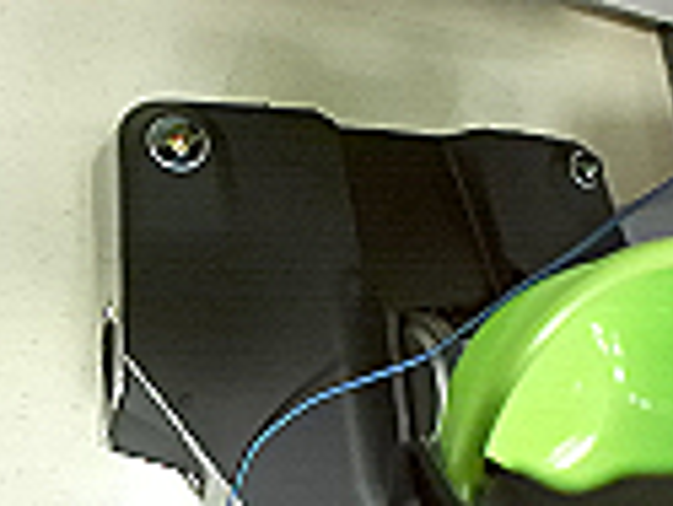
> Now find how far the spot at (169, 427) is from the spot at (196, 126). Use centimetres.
Approx. 27.6 centimeters
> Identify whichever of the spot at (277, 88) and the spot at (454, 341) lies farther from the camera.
The spot at (277, 88)
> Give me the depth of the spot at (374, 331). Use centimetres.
Approx. 44.8 centimeters
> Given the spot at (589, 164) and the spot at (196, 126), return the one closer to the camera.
The spot at (196, 126)
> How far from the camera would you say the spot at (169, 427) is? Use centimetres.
Approx. 40.4 centimeters
